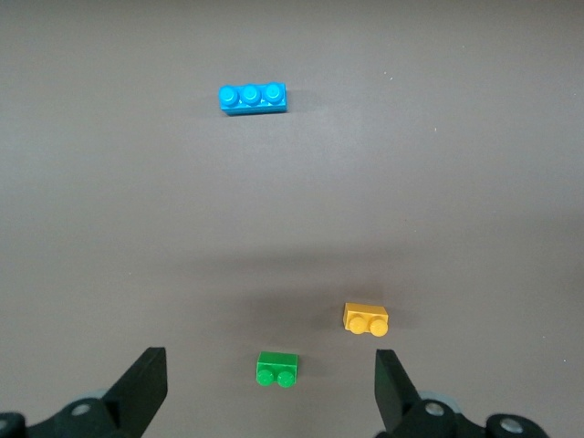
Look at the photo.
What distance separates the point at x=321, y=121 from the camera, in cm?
Approximately 53.4 cm.
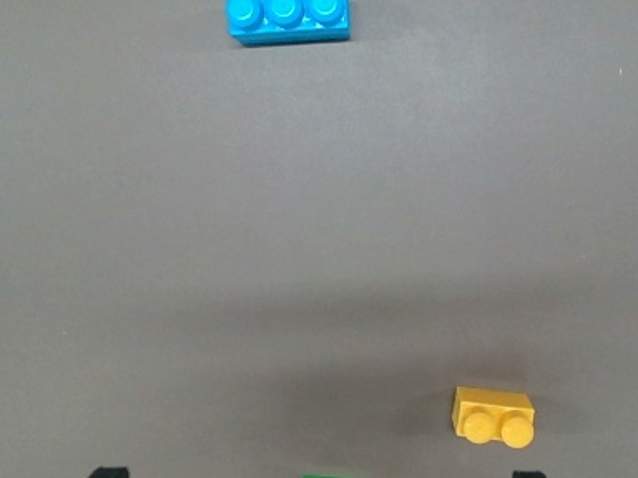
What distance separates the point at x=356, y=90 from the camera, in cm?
Approximately 53.8 cm.
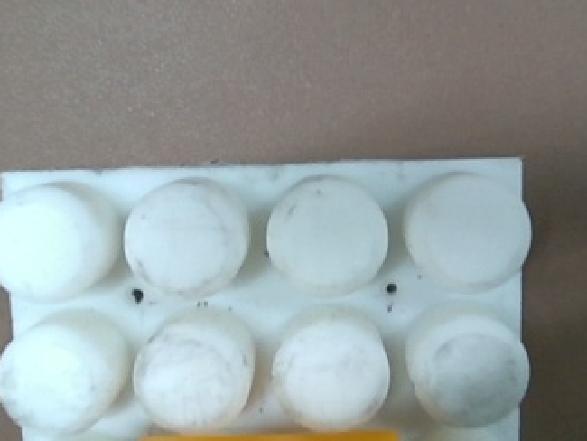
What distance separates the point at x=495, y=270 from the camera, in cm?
Approximately 15.9 cm.
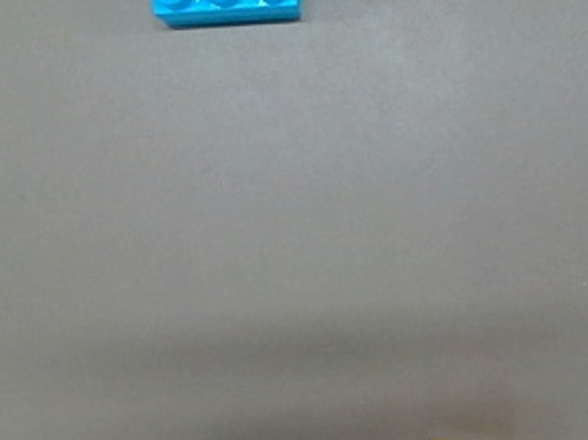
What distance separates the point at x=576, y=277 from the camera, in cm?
Approximately 54.5 cm.
